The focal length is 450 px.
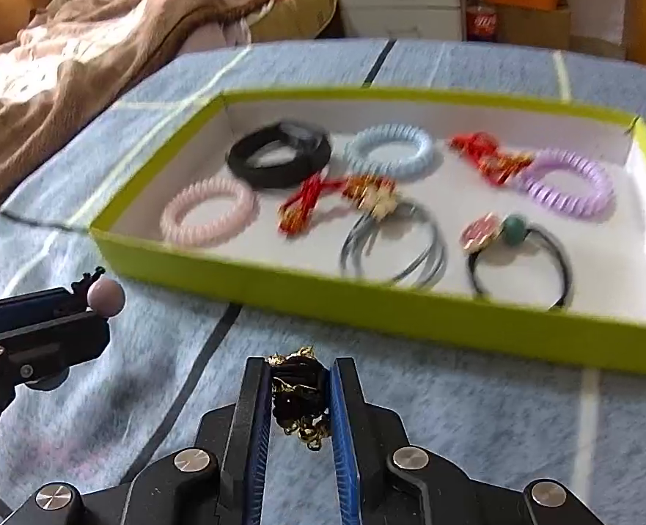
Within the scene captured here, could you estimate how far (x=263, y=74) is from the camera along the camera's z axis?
1.265 ft

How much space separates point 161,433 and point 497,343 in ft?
0.44

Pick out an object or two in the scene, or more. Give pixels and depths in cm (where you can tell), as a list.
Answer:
- blue coil (388,151): 26.4 cm
- brown blanket (20,98)
- lime-green tray (372,307): 16.6 cm
- purple coil (567,184): 21.9 cm

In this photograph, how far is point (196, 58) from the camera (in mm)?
457

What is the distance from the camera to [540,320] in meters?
0.14

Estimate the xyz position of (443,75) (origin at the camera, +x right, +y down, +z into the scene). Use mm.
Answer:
(97, -147, 326)

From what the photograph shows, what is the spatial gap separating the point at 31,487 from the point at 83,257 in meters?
0.14

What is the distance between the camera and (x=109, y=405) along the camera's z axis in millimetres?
175

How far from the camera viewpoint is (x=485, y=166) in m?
0.23

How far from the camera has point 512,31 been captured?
1.32 m

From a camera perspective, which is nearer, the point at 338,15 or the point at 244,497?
the point at 244,497

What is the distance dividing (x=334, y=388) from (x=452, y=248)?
116 millimetres

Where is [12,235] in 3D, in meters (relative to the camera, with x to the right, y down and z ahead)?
(-0.229, -0.020, 0.277)

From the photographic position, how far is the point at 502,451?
13.8 cm

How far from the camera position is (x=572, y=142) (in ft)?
0.76

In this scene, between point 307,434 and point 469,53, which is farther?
point 469,53

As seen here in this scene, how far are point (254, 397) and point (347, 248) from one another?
122 mm

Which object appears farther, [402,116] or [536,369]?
[402,116]
